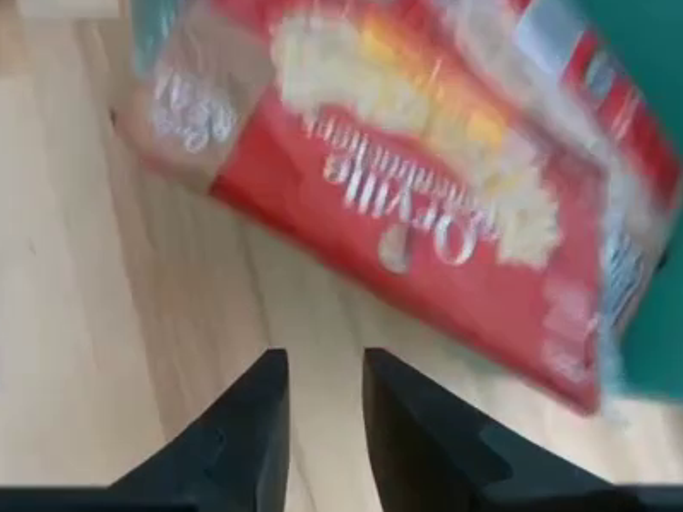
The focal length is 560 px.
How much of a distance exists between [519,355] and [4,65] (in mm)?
220

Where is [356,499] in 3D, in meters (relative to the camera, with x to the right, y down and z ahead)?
(0.006, 0.103, 0.232)

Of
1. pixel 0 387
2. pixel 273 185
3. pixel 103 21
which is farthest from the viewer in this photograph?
pixel 103 21

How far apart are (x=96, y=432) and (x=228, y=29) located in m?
0.15

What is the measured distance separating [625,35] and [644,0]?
1.5cm

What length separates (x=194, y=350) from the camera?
21.7 centimetres

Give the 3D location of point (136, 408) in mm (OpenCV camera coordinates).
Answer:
(-80, 59, 205)

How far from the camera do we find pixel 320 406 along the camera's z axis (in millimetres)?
234

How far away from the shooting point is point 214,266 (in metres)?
0.23

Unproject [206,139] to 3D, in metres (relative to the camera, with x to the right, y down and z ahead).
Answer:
(-0.033, -0.028, 0.133)

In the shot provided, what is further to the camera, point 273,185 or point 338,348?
point 338,348

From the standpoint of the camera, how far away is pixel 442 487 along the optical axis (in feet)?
0.23

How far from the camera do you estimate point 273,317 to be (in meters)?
0.23

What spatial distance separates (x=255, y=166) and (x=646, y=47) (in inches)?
7.94

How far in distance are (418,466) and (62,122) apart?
0.661 feet

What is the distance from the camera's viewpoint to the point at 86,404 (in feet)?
0.66

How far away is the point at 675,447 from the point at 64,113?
0.35m

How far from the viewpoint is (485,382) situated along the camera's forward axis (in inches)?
10.68

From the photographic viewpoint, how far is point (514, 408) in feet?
0.90

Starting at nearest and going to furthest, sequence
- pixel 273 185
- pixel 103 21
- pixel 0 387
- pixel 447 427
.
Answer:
pixel 447 427 < pixel 273 185 < pixel 0 387 < pixel 103 21

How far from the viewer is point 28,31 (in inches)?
8.50
